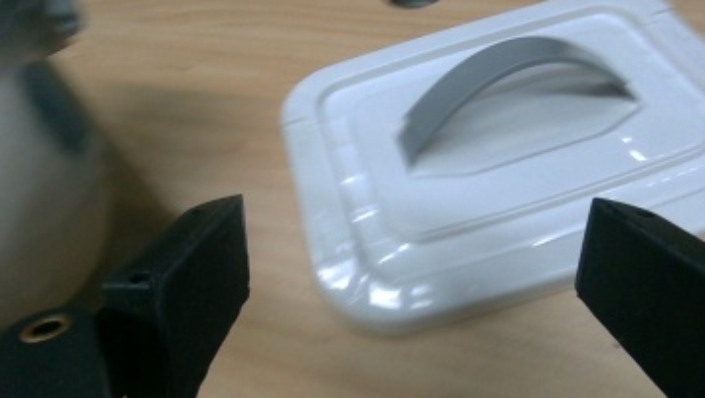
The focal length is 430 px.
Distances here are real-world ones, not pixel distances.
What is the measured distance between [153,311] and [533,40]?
0.664ft

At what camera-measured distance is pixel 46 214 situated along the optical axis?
0.156 meters

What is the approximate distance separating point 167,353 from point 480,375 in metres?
0.138

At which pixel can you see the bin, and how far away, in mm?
[10, 193], 141 mm

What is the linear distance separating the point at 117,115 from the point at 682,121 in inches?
13.26

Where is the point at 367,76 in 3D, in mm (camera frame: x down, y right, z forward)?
(-75, 9, 262)

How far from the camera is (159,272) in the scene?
6.7 centimetres

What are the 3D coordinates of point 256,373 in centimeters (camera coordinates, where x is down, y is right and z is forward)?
(7.5, -4.1, 18.7)

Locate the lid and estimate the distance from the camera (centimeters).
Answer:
(533, 151), 21.2 centimeters

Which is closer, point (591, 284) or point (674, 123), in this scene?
point (591, 284)

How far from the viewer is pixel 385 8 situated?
0.312 metres

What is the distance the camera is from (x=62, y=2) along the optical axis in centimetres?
15.0

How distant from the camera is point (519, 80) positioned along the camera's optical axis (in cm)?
23.9

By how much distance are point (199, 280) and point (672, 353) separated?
83 millimetres

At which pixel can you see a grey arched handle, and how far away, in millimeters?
[503,74], 191 millimeters

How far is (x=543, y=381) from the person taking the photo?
0.164m

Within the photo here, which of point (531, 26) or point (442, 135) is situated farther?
point (531, 26)

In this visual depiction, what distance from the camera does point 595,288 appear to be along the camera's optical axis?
0.091m

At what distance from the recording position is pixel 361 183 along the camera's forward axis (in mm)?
223

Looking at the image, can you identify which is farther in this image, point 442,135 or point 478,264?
point 442,135
